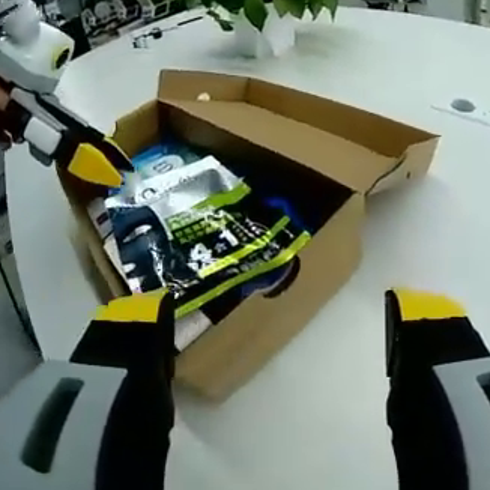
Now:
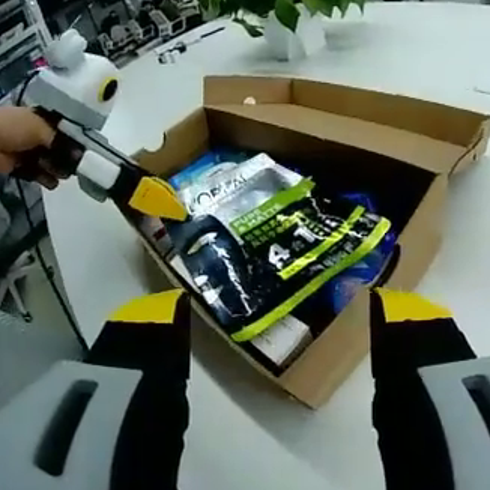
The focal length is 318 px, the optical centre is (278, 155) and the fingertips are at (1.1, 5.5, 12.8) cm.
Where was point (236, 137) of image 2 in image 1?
[185, 133]
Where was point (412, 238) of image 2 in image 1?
[314, 252]
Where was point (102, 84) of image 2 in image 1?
[56, 54]
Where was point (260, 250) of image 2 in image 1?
[185, 247]
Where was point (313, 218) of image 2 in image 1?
[241, 223]
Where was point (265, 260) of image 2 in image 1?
[188, 257]
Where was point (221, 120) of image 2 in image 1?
[172, 115]
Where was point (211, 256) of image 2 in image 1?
[142, 246]
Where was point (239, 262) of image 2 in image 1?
[165, 255]
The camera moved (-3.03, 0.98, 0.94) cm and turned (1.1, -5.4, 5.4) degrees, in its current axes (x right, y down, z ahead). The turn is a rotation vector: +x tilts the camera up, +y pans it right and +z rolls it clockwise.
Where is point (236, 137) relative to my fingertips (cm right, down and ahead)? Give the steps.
Match in image 1: (185, 133)
Lens distortion: too large to triangulate
Depth ~ 35.9 cm
Right of the camera = (x - centre x) * depth / focal length = (236 - 278) * 35.9 / 318 = -4.7 cm
Down from the camera = (y - centre y) * depth / focal length = (137 - 155) * 35.9 / 318 = -2.0 cm
From the fingertips = (right, down, depth) - fingertips = (-4.7, -2.0, 35.9) - (1.1, 5.5, 12.8) = (-5.8, -7.5, 23.1) cm
Is that point where the fingertips would close? no
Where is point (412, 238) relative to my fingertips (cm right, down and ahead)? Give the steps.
Match in image 1: (314, 252)
Lens distortion: too large to triangulate
Depth ~ 16.3 cm
Right of the camera ~ 7.5 cm
Down from the camera ~ 4.6 cm
From the fingertips = (right, down, depth) - fingertips = (7.5, 4.6, 16.3) - (1.1, 5.5, 12.8) = (6.4, -0.9, 3.5) cm
Is that point where the fingertips would close? no
